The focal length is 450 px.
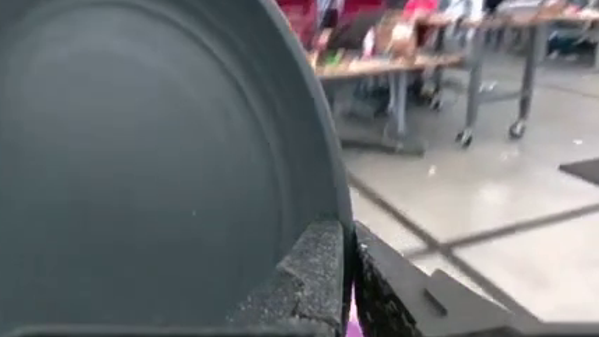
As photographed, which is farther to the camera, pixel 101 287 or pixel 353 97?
pixel 353 97

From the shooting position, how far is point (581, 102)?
4.37 metres

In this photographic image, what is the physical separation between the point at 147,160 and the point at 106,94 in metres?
0.02

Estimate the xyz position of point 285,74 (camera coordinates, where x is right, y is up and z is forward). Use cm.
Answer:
(-0.4, 2.5, 11.9)

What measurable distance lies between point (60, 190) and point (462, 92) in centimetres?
406.5

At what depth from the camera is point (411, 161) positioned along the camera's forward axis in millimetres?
3182

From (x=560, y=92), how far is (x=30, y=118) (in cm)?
540.8

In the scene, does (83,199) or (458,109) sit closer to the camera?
(83,199)

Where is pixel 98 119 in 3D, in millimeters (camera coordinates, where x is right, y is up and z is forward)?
(-63, 15, 139)

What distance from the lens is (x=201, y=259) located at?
0.14m

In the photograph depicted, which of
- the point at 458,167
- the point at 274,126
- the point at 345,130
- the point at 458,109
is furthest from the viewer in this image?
the point at 458,109

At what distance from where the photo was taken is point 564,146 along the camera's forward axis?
336.9 cm

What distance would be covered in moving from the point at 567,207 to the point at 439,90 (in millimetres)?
1672

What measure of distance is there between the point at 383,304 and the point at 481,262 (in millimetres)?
2263

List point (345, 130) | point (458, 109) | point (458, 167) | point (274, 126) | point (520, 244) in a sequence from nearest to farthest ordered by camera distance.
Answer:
point (274, 126) < point (520, 244) < point (458, 167) < point (345, 130) < point (458, 109)

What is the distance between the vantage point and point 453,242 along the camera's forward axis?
7.452 ft

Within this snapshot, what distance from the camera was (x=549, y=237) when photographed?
2.30m

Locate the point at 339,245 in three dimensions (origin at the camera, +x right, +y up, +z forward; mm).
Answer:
(8, -14, 86)

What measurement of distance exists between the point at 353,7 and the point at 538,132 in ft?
6.33

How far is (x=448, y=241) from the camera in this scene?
2280 mm

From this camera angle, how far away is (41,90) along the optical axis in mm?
140

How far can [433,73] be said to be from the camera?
390.2cm

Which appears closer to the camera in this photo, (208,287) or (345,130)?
(208,287)
